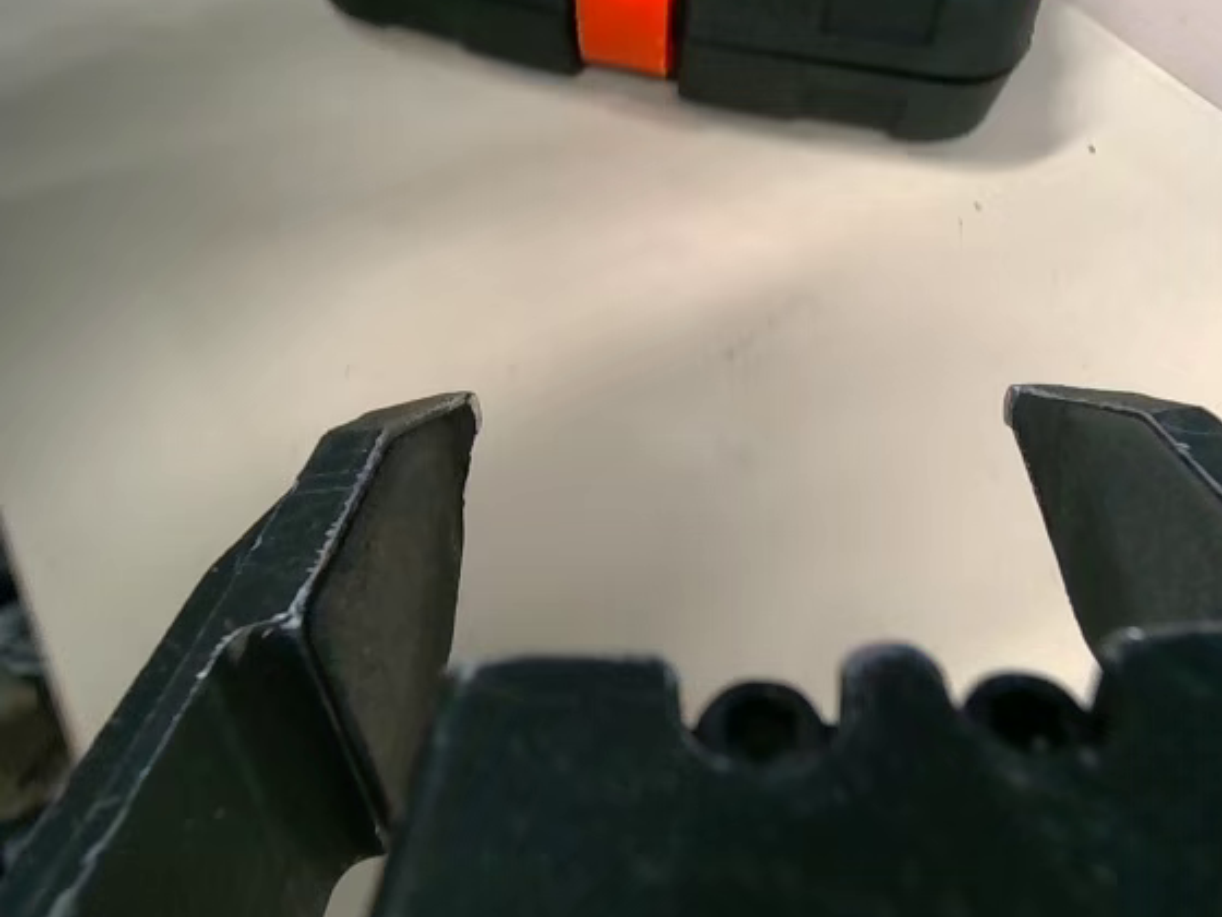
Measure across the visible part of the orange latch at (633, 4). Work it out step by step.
Real size ≈ 2.6 cm
Endpoints: (576, 1), (672, 7)
Size in the image = √((672 - 576)² + (7 - 1)²) = 96 px
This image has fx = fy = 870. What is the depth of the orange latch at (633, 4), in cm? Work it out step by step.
Depth = focal length × real size / size in the image = 870 × 2.6 / 96 = 23.6 cm
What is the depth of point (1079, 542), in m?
0.088
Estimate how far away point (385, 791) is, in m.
0.065
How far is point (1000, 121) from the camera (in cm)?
25.3
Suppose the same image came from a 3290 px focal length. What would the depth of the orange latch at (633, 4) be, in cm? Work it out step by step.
Depth = focal length × real size / size in the image = 3290 × 2.6 / 96 = 89.1 cm
